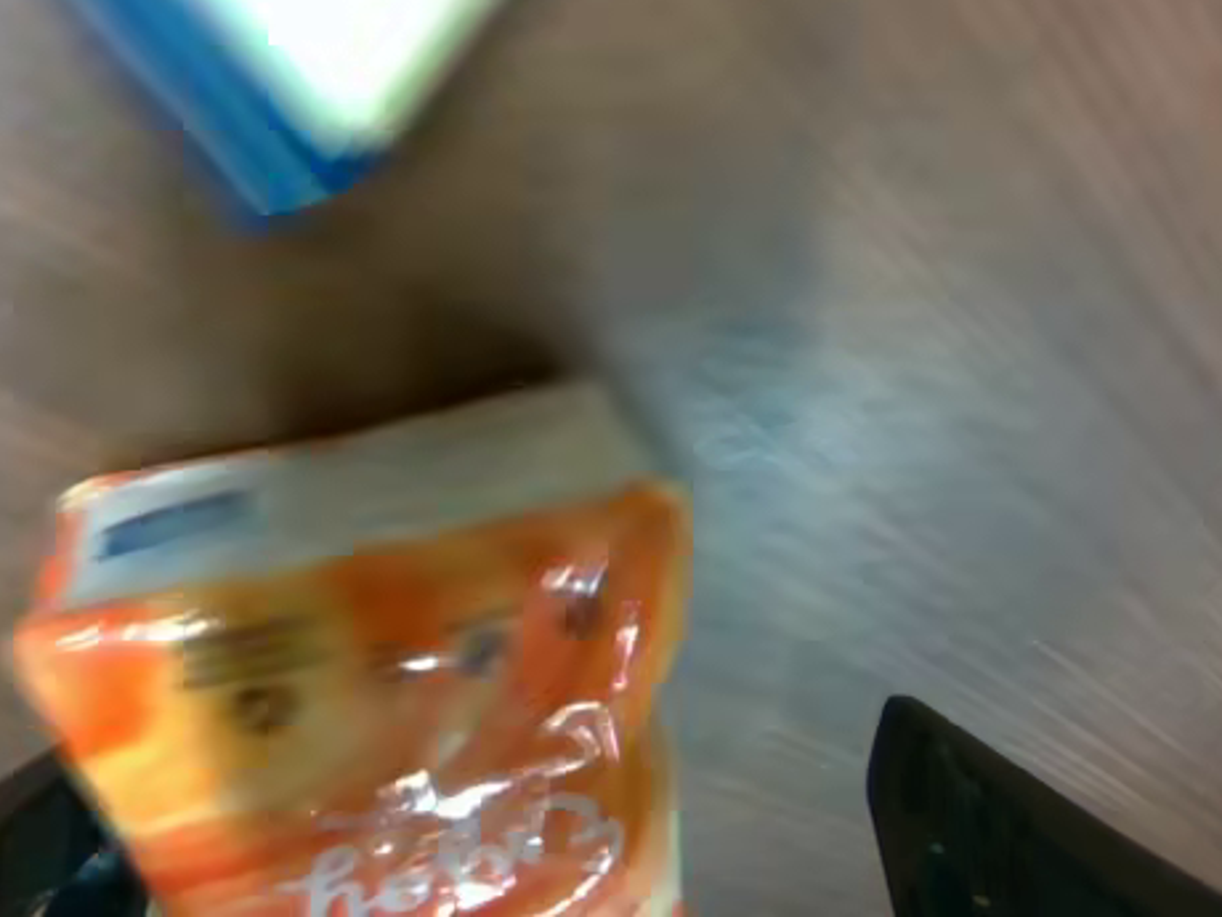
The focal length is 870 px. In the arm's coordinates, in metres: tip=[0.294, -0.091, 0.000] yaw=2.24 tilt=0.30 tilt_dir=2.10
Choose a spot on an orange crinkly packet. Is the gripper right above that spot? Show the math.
Orange crinkly packet: at (381, 665)
Where the gripper would land: (514, 746)
Offset right in the image ≈ -0.015 m
Offset up in the image ≈ 0.027 m
Image right, in the arm's axes = (cos(yaw), sin(yaw)) = (cos(2.24), sin(2.24)) = (-0.620, 0.784)
Image up, in the arm's axes = (-sin(yaw), cos(yaw)) = (-0.784, -0.620)
Move = offset right · image right + offset up · image up = -0.015 · (-0.620, 0.784) + 0.027 · (-0.784, -0.620) = (-0.012, -0.029) m
Goal = tip + move = (0.294, -0.091) + (-0.012, -0.029) = (0.282, -0.120) m
Length of the move = √((-0.012)² + (-0.029)²) = 0.031 m
Lined up (within 0.02 m)? 0.031 ≥ 0.02, so no
